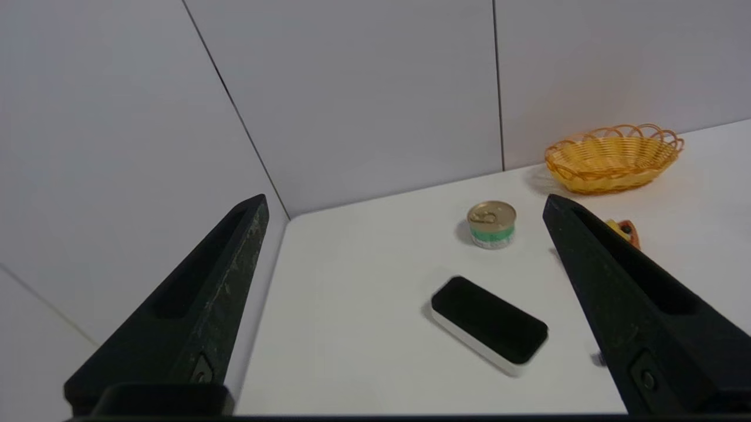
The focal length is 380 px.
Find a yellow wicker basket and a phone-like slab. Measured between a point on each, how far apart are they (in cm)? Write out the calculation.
Yellow wicker basket: at (614, 157), depth: about 56.0 cm
Phone-like slab: at (489, 324), depth: about 39.3 cm
Gap in the image plane: about 31.2 cm
Depth gap = 56.0 - 39.3 = 16.7 cm
Distance = sqrt(gap in the image plane^2 + depth gap^2) = sqrt(31.2^2 + 16.7^2) = 35.4 cm
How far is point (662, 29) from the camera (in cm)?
52.2
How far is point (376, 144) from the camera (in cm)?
62.8
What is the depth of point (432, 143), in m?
0.63
